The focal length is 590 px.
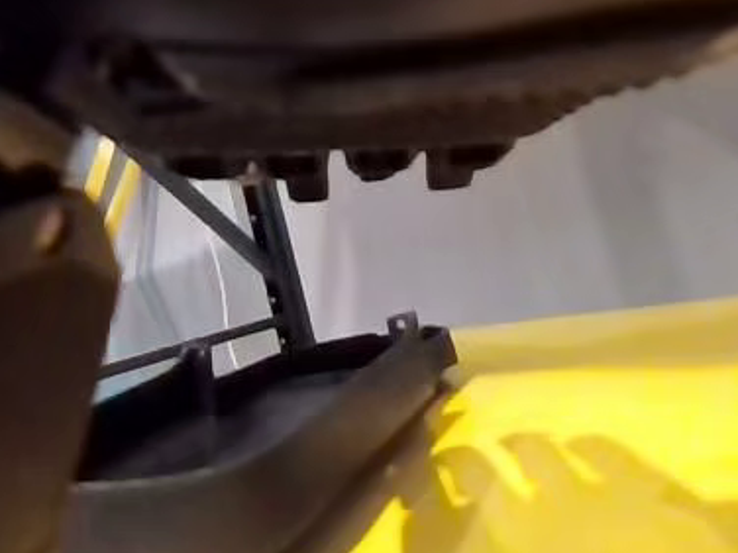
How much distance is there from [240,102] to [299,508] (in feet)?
0.517

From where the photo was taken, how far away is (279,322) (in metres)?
0.893

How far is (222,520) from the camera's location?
0.174m

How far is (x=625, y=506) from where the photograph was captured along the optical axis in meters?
0.193

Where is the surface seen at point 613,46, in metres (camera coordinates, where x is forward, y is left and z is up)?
(0.059, -0.022, 0.021)

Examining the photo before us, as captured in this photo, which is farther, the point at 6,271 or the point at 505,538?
the point at 505,538

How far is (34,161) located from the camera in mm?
57

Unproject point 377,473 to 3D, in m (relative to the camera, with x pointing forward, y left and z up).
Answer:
(0.232, -0.003, -0.076)

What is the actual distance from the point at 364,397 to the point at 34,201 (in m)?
0.201

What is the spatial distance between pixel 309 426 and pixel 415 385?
3.74 inches

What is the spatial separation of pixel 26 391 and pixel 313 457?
0.156 meters

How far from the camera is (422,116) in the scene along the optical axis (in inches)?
2.64

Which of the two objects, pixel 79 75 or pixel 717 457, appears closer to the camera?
pixel 79 75

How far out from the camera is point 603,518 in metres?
0.189

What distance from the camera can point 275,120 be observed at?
0.063 meters

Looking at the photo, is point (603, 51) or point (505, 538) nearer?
point (603, 51)

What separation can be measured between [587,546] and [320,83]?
0.538 feet

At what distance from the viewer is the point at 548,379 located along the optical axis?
1.115 ft

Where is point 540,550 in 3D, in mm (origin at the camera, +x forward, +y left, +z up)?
(178, -47, -77)

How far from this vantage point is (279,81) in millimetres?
58
